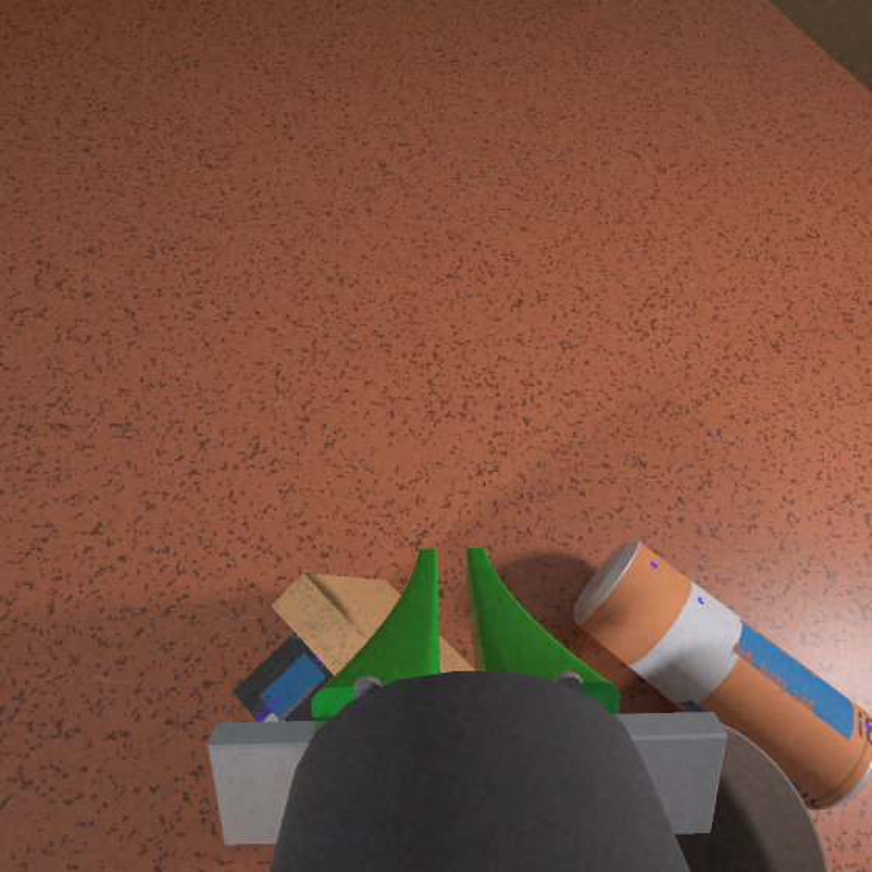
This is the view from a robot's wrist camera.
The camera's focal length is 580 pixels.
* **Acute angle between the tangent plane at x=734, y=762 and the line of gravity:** 3 deg
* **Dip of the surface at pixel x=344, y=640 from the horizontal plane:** 18 deg
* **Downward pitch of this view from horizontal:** 62 deg
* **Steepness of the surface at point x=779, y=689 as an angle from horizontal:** 2 deg
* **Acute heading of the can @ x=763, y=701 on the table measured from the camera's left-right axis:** 39 deg
